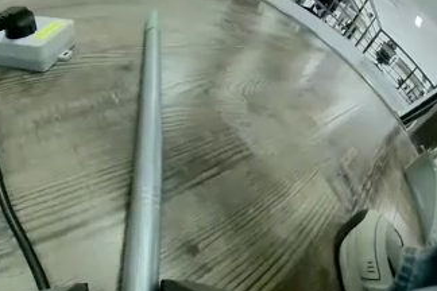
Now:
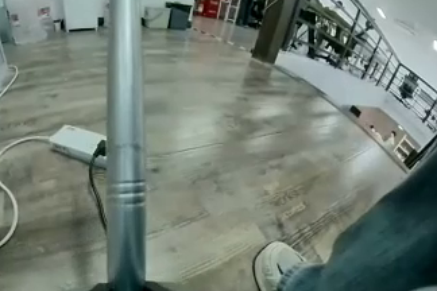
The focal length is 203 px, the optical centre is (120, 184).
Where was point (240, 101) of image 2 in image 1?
[239, 15]
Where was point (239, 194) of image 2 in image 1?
[284, 121]
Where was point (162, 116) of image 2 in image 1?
[135, 8]
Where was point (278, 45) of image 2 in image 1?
out of view
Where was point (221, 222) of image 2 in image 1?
[276, 172]
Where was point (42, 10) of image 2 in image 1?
out of view
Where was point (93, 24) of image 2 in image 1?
out of view
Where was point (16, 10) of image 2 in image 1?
out of view
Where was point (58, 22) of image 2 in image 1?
out of view
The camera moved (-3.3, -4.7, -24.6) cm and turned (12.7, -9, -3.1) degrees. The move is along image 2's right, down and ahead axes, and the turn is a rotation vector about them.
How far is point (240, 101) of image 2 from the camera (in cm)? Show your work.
In image 1: (239, 15)
Lens distortion: too large to triangulate
Estimated depth ~ 76.1 cm
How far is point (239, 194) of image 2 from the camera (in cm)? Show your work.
In image 1: (284, 121)
Lens distortion: too large to triangulate
Estimated depth ~ 43.5 cm
